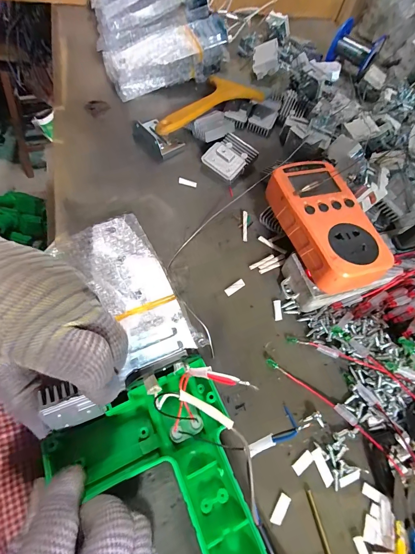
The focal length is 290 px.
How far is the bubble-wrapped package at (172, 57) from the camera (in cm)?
40.1
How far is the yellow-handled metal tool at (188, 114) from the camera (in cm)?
37.1
